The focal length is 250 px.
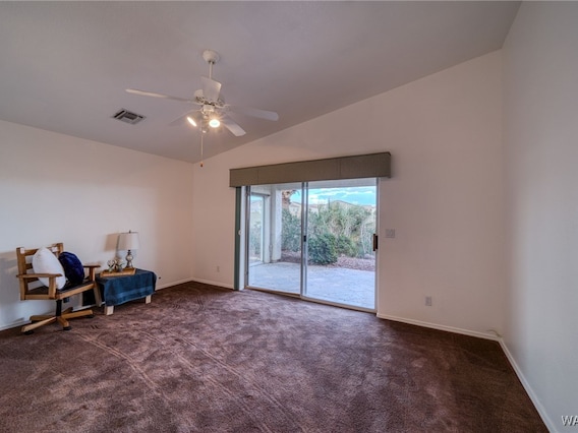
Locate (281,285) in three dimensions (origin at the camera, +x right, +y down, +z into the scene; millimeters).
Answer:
(-143, 1300, 4686)

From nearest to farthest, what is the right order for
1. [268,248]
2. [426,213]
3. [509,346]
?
[509,346]
[426,213]
[268,248]

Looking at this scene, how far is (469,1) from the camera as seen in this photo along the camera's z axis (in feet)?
6.66

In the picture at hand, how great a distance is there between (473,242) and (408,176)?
3.62ft

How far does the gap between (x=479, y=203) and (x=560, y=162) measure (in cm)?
139

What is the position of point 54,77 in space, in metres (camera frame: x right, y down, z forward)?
(-2.28, -1.35, 2.45)

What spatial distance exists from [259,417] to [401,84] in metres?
3.94

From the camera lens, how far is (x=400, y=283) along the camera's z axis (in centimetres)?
334

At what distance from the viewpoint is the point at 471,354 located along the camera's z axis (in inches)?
99.6

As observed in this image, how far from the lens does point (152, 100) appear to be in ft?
9.59

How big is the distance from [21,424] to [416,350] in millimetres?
3290

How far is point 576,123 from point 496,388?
2068 mm

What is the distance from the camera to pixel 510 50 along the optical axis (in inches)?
98.3

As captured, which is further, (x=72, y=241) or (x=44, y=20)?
(x=72, y=241)

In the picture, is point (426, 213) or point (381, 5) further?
point (426, 213)

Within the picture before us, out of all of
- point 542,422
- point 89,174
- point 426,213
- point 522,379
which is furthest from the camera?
point 89,174

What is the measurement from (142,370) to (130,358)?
0.29m

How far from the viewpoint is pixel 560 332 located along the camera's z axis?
156 cm

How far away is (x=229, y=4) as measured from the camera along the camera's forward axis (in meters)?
1.83

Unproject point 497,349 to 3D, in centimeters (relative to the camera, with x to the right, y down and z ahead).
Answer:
(224, 143, 262)

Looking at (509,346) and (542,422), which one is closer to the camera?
(542,422)

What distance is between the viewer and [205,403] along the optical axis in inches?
74.4

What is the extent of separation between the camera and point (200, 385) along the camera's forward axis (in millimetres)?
2081
